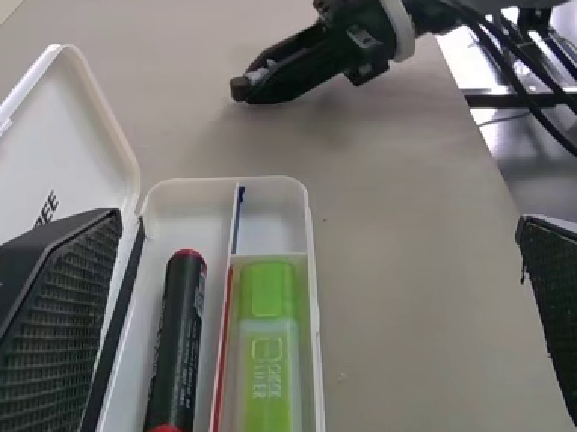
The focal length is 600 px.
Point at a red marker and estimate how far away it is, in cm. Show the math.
Pixel: (168, 426)
Edge pixels: (148, 394), (194, 400)
Size in the image = √((194 − 148)² + (400 − 394)²) = 46 px
Physical size ≈ 1.7 cm
Depth = focal length × physical size ÷ size in the image = 600 × 1.7 ÷ 46 = 22.2 cm
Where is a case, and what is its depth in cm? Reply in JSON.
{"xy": [50, 156], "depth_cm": 22.9}
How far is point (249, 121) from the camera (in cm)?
39.6
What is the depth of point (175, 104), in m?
0.415
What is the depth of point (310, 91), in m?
0.426
